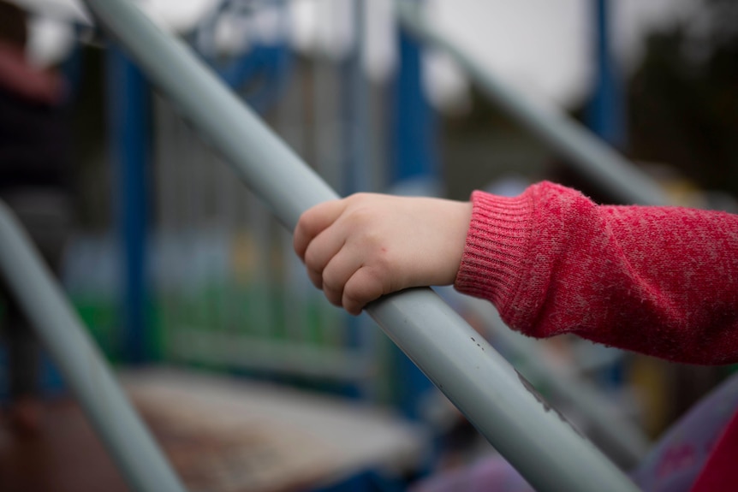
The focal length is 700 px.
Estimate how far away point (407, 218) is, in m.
0.389
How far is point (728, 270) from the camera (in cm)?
37.4
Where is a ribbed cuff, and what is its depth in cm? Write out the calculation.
Location: (496, 247)
Edges: (485, 298), (506, 197)
Apparent size = √((506 − 485)² + (298 − 197)²) = 103 px
True size ≈ 5.6 cm
Depth = focal length × true size / apparent size = 700 × 5.6 / 103 = 38.1 cm
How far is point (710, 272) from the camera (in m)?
0.374
